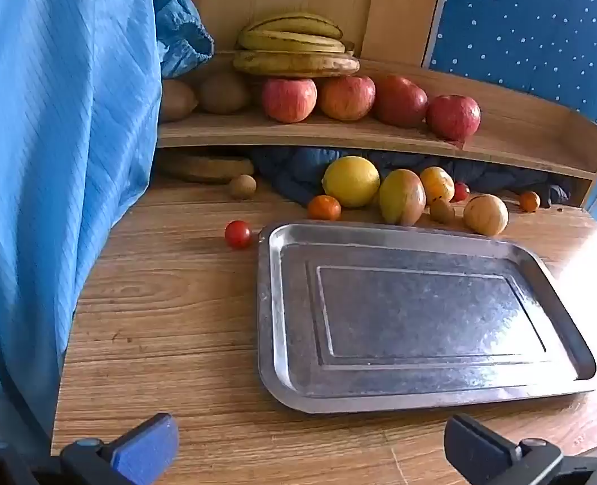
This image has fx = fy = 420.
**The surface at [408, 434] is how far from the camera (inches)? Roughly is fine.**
around 10 in

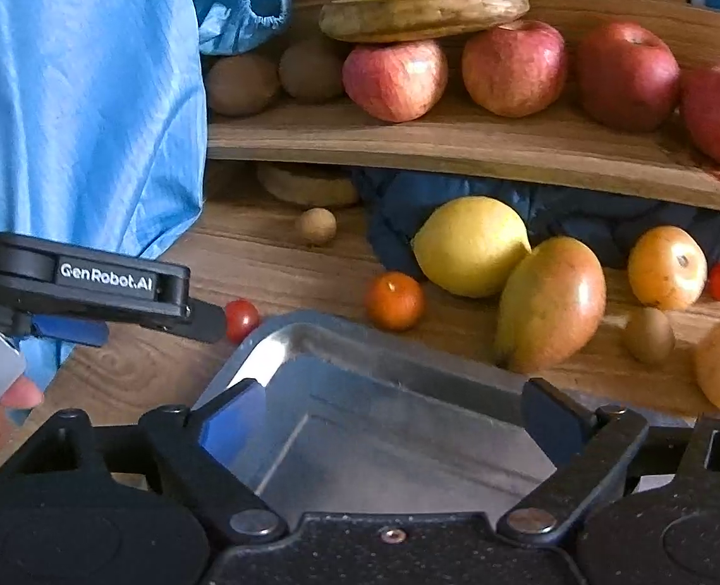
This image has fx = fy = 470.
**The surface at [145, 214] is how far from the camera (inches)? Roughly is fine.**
around 14 in

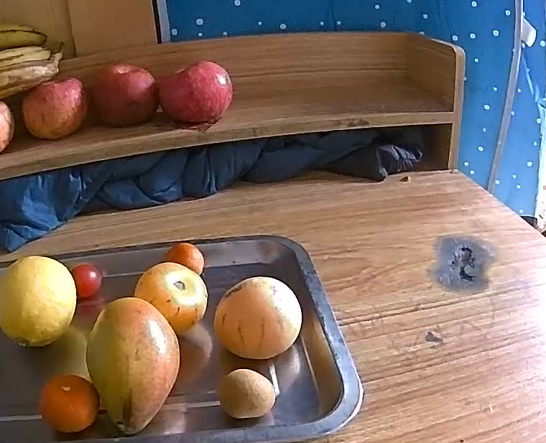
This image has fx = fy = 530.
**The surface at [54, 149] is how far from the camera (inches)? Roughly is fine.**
around 19 in

